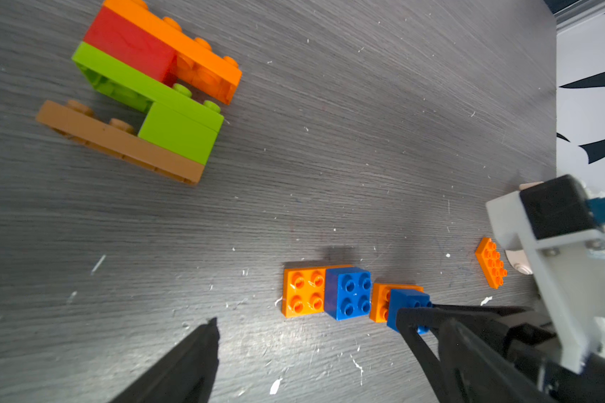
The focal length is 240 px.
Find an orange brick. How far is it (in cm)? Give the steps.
Position in the image: (486, 251)
Edges: (482, 240), (500, 285)
Span in pixels = sqrt((500 - 482)^2 + (285 - 240)^2) = 48 px
Real span ≈ 6.8 cm
Distance = focal length * real span / span in pixels = 240 * 6.8 / 48 = 34.0 cm
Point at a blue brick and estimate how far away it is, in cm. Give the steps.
Position in the image: (348, 281)
Edges: (325, 292), (371, 295)
Span in pixels = sqrt((371 - 325)^2 + (295 - 292)^2) = 46 px
Real span ≈ 3.6 cm
Distance = focal length * real span / span in pixels = 240 * 3.6 / 46 = 18.8 cm
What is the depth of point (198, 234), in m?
0.15
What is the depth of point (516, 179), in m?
0.41
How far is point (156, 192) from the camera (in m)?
0.14
